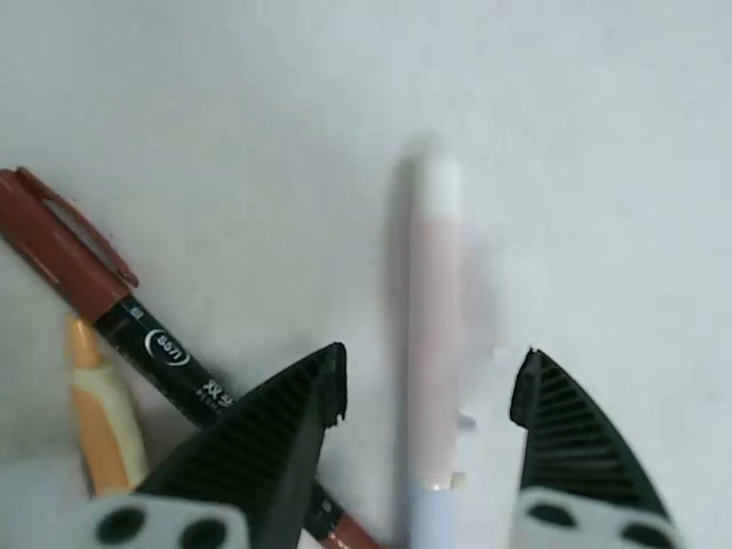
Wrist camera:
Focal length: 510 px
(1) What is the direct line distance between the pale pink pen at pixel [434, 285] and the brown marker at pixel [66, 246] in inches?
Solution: approx. 3.5 inches
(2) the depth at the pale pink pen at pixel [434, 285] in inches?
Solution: approx. 5.2 inches
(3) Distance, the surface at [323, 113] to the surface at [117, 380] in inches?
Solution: approx. 3.3 inches
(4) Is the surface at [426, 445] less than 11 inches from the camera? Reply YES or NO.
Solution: YES
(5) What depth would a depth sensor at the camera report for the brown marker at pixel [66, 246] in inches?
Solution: approx. 4.8 inches
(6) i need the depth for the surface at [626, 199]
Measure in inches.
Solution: approx. 5.3 inches
